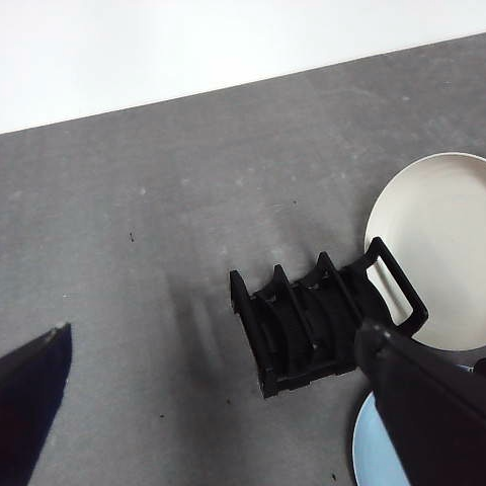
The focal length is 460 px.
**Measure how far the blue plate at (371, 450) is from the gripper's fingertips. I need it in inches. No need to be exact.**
16 inches

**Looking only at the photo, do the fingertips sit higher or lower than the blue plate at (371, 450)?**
higher

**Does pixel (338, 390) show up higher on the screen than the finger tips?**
no

